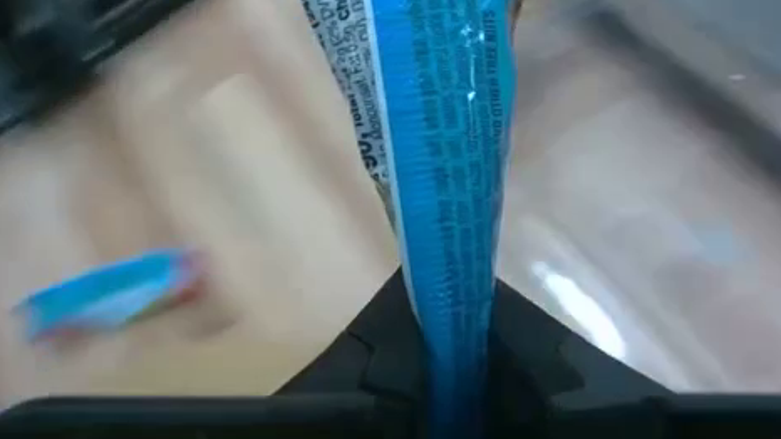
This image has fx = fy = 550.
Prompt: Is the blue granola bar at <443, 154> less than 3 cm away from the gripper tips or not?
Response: No.

